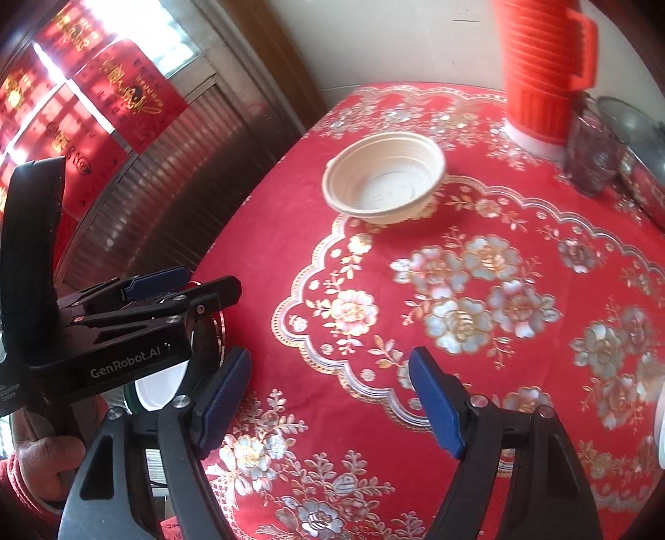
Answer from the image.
<question>Tell me if the point at column 159, row 293 is beyond 3.4 inches from the camera.</question>
<answer>Yes.</answer>
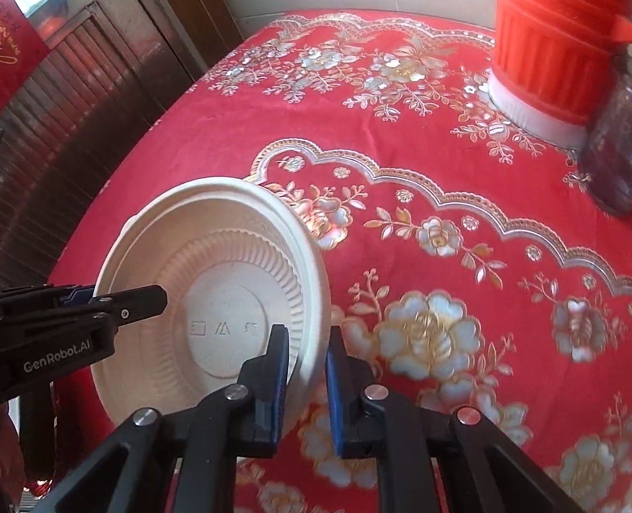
<question>Tell me if the point at column 483, row 303 is beyond 9 inches from the camera.</question>
<answer>No.</answer>
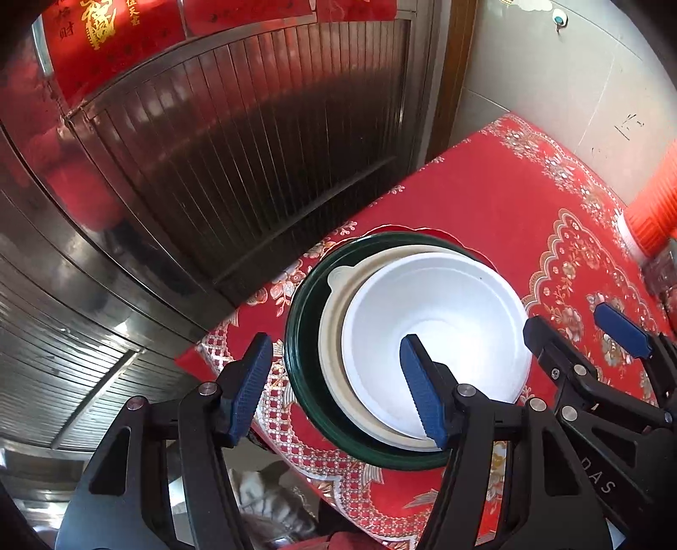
<question>Tell me if the point at column 430, row 151 is beyond 71 inches from the camera.</question>
<answer>No.</answer>
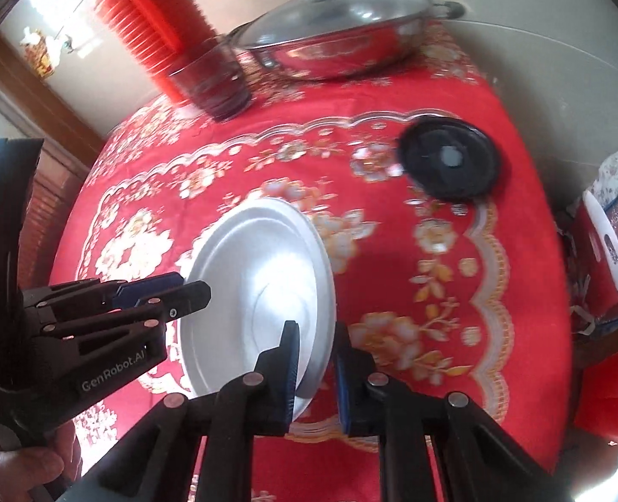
<question>Tell me if the point at column 162, row 153 is beyond 7 inches from the camera.</question>
<answer>Yes.</answer>
